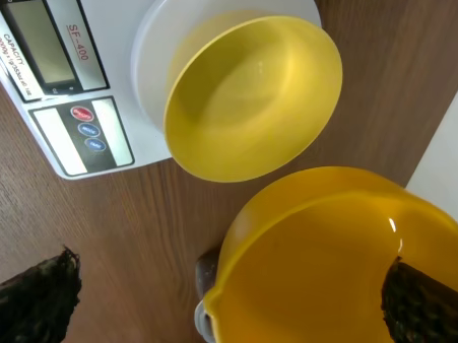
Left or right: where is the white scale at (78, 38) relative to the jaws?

Left

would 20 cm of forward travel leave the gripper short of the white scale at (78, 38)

No

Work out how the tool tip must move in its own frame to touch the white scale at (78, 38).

Left by 9.4 cm / up by 5.2 cm / forward by 13.8 cm

